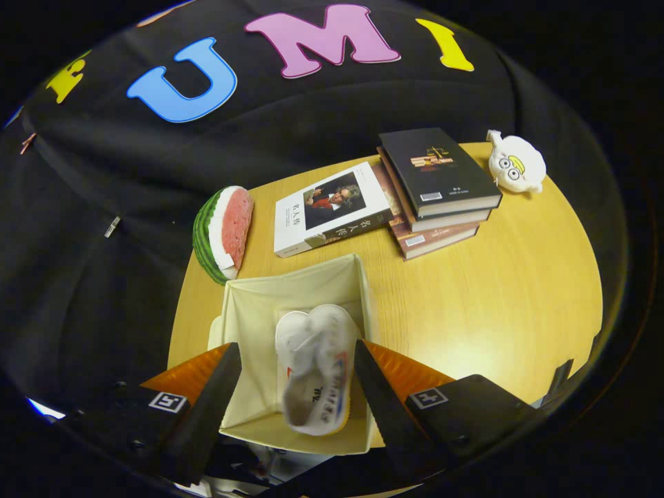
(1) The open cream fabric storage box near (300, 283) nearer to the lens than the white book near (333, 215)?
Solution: yes
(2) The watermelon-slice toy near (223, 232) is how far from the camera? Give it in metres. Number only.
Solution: 0.469
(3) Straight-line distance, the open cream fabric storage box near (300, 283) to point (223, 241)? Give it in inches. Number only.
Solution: 10.3
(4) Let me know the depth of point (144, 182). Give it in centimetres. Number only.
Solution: 61.6
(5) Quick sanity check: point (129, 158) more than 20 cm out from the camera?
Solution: yes
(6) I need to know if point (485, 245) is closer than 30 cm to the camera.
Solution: no
